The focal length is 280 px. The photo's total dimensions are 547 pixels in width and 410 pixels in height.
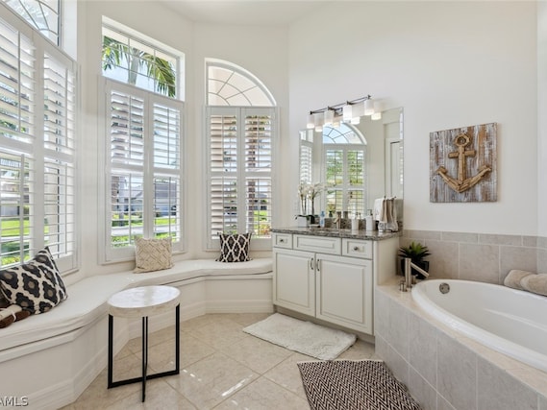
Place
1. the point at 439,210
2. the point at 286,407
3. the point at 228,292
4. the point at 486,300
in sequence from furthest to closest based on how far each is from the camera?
the point at 228,292
the point at 439,210
the point at 486,300
the point at 286,407

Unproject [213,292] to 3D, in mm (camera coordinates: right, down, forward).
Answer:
(-673, 983, 3116)

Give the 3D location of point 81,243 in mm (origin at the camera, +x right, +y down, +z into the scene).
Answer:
(-1757, 351, 2502)

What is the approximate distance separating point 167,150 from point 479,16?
3.23 m

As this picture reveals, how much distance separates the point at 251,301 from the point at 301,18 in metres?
3.52

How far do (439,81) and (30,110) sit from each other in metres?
3.33

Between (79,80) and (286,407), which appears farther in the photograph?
(79,80)

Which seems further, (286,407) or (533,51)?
(533,51)

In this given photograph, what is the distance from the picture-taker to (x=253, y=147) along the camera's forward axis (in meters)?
3.61

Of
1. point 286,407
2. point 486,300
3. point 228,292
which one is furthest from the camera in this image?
point 228,292

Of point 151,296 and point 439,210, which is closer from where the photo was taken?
point 151,296

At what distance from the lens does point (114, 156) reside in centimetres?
282

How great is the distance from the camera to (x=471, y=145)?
240 cm

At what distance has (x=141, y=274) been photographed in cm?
278

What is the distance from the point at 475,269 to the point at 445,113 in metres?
1.38

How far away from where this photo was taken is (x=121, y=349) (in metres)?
2.33

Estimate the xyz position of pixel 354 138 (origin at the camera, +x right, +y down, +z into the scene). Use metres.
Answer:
(0.88, -0.73, 3.09)

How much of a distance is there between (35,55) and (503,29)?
362 centimetres

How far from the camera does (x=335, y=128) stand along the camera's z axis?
3219 mm

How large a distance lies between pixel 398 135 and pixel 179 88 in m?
2.64

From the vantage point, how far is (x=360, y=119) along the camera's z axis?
9.96 ft

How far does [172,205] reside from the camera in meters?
3.32

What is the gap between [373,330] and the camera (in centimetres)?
236
